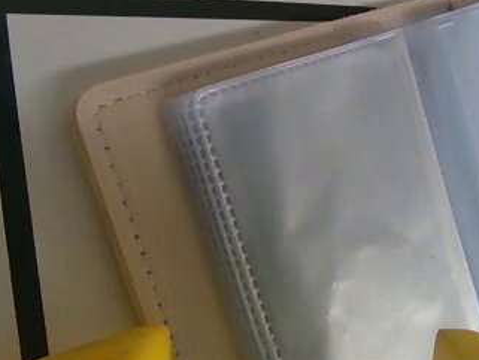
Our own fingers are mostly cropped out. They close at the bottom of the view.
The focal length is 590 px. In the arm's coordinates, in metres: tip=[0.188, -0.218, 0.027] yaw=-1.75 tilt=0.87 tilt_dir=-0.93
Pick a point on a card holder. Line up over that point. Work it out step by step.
Card holder: pixel (400, 184)
Where the gripper would land: (247, 342)
Error right in the picture ≈ 0.037 m
Error up in the picture ≈ 0.029 m
Picture right, in the arm's axes = (cos(yaw), sin(yaw)) = (cos(-1.75), sin(-1.75)) = (-0.178, -0.984)
Picture up, in the arm's axes = (-sin(yaw), cos(yaw)) = (0.984, -0.178)
Move = error right × picture right + error up × picture up = 0.037 × (-0.178, -0.984) + 0.029 × (0.984, -0.178) = (0.022, -0.042) m
New position = tip + move = (0.188, -0.218) + (0.022, -0.042) = (0.210, -0.260) m
Distance to move = √(0.022² + (-0.042)²) = 0.047 m
Lined up before moving (within 0.02 m)? 0.047 ≥ 0.02, so no
